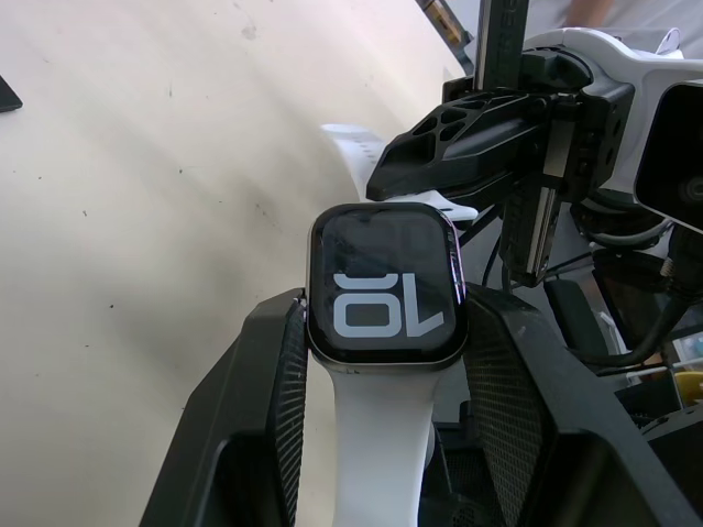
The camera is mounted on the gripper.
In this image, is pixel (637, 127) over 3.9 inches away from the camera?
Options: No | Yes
Yes
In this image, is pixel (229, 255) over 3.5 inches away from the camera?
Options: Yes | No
Yes
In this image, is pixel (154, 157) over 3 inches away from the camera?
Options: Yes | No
Yes
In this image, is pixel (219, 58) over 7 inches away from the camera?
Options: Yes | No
Yes
